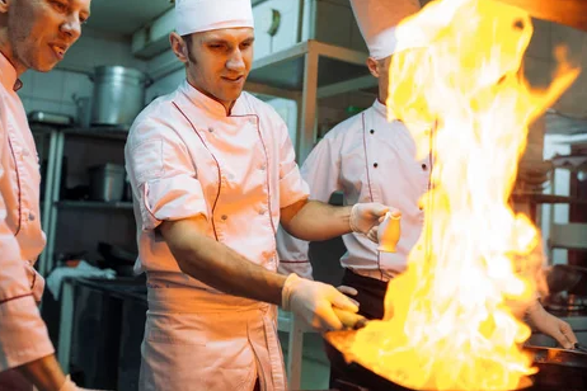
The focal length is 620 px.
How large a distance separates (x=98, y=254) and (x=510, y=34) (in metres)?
4.21

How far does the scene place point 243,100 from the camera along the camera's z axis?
6.69 feet

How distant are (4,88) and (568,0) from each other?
47.7 inches

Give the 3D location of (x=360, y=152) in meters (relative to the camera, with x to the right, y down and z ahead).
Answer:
(0.27, -0.17, 2.49)

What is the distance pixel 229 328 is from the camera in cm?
176

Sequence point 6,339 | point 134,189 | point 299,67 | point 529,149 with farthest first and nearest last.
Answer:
point 529,149 → point 299,67 → point 134,189 → point 6,339

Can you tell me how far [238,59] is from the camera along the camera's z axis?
1854 mm

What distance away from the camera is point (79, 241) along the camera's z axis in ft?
17.7

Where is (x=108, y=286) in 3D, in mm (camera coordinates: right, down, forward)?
(-1135, 558, 3883)

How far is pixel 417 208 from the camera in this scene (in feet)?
7.95

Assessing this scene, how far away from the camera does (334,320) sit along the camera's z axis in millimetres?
1259

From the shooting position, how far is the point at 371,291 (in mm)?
2393

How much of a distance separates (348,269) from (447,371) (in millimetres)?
1320

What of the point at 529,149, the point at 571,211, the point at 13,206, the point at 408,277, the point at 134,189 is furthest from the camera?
the point at 571,211

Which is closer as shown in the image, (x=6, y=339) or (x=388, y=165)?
(x=6, y=339)

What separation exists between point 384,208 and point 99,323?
2620 mm

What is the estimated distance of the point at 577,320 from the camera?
10.5 ft

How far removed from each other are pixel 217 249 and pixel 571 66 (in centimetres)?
299

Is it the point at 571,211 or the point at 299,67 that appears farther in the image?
the point at 571,211

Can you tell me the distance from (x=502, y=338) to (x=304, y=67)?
1.72 metres

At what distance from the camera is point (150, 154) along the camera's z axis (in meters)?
1.70

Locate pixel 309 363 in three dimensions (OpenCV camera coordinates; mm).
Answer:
(89, 935, 3486)

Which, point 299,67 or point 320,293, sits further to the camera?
point 299,67
